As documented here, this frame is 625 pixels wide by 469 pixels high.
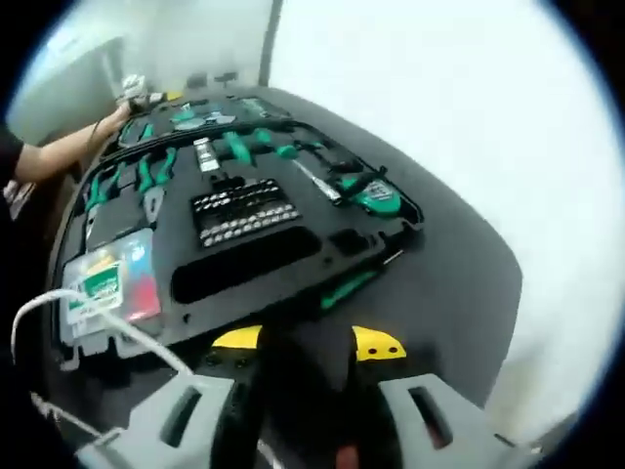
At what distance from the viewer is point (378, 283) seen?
161 millimetres

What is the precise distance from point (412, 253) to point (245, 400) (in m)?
0.194

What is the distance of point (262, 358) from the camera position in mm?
77

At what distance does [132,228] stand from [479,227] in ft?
1.526

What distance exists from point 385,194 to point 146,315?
0.742ft

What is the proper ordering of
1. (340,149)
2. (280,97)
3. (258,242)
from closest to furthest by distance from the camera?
(258,242), (340,149), (280,97)

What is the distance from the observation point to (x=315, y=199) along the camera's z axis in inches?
7.32

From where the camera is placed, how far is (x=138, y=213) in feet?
0.450

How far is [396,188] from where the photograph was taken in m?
0.223

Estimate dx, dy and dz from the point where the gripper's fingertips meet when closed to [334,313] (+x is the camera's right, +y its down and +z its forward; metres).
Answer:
(0.005, 0.000, 0.009)

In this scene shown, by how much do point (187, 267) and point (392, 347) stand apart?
0.127 metres

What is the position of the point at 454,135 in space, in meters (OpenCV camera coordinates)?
(0.295, -0.203, 0.311)

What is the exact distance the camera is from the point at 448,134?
321 mm

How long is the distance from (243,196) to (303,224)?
0.059 metres

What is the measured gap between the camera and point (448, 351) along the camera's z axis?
11.9 centimetres

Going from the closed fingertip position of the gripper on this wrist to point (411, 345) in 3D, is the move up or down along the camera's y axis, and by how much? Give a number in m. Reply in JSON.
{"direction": "down", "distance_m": 0.027}

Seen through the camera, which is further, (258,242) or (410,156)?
(410,156)

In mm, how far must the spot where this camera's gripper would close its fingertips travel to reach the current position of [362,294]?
38

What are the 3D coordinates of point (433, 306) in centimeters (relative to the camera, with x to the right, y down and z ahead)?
(10.9, 6.4, 15.3)

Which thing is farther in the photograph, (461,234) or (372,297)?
(461,234)

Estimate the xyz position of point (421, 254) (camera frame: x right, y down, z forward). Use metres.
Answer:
(0.117, 0.021, 0.195)

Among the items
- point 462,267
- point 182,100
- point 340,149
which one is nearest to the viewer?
point 462,267

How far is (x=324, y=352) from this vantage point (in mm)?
116

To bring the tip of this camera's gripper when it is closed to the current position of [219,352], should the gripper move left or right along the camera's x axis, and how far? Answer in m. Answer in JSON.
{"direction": "left", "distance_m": 0.052}

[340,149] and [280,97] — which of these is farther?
[280,97]

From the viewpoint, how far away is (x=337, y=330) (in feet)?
0.418

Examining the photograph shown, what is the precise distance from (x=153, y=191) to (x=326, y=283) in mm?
184
